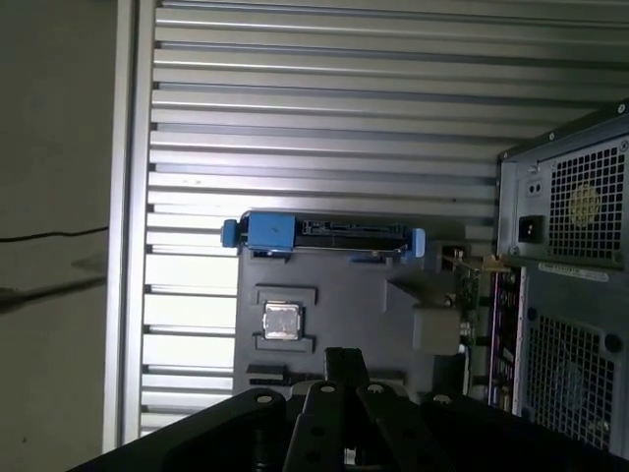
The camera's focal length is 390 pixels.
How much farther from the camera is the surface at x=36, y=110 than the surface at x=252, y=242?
989mm.

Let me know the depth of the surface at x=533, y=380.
307mm.

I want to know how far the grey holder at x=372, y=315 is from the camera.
373mm.

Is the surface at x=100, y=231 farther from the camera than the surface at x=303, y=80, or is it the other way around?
The surface at x=100, y=231.

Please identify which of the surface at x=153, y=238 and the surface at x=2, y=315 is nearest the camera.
The surface at x=153, y=238.

